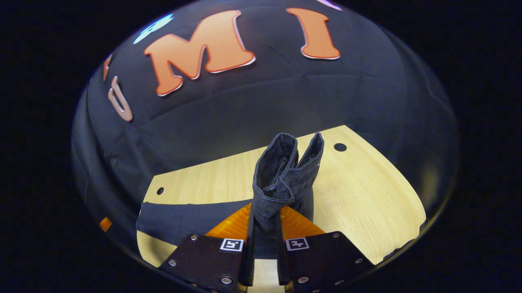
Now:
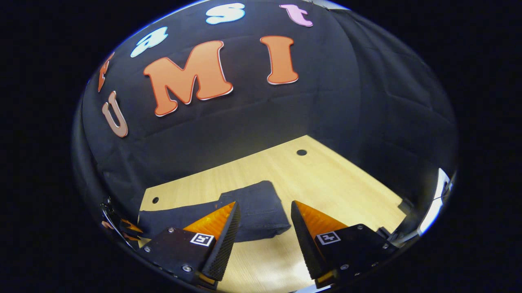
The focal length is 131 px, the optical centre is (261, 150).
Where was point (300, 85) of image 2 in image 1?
[342, 65]
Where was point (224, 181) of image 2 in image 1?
[239, 173]
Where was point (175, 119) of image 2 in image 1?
[182, 97]
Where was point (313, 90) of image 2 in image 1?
[356, 72]
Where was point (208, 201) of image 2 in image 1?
[217, 197]
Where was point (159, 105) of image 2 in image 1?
[161, 83]
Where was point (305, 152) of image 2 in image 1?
[344, 147]
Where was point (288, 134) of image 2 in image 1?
[323, 122]
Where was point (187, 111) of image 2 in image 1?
[195, 87]
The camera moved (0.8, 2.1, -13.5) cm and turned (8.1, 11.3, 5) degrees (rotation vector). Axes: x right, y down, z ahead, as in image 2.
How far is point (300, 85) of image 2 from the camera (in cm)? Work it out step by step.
In image 1: (342, 65)
Lens distortion: too large to triangulate
Depth by eye ≈ 56.7 cm
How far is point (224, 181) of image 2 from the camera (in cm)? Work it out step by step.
In image 1: (239, 173)
Lens distortion: too large to triangulate
Depth by eye ≈ 56.3 cm
